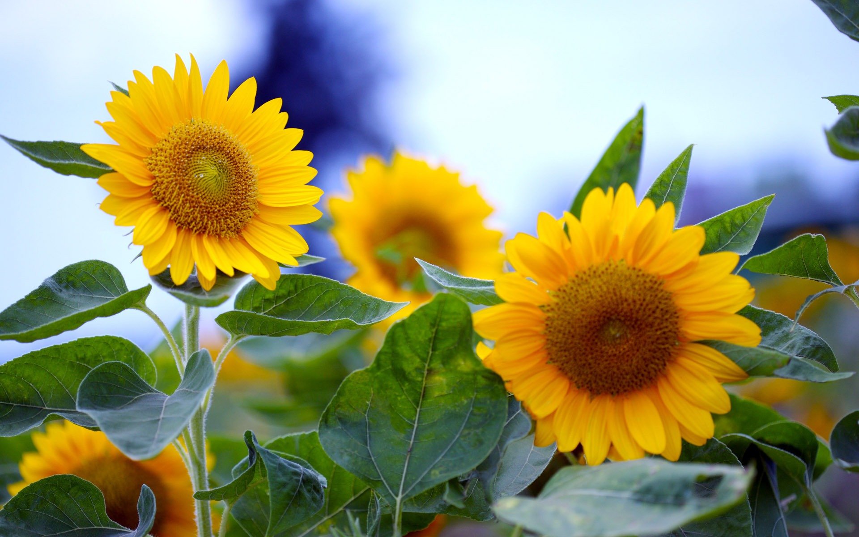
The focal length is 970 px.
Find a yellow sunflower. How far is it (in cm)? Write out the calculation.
Pixel: (618, 328)
Edge pixels: (546, 215), (698, 444)
Size in pixels = √((698 - 546)² + (444 - 215)²) = 275 px
Real size ≈ 15.9 cm
Distance from the camera = focal length · real size / size in pixels = 970 · 15.9 / 275 = 56.1 cm
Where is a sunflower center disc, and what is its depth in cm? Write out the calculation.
Pixel: (612, 328)
Edge pixels: (547, 345), (676, 311)
Size in pixels = √((676 - 547)² + (345 - 311)²) = 133 px
Real size ≈ 7.8 cm
Distance from the camera = focal length · real size / size in pixels = 970 · 7.8 / 133 = 56.9 cm
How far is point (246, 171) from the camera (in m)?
0.615
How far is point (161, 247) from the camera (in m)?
0.565
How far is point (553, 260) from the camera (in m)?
0.556
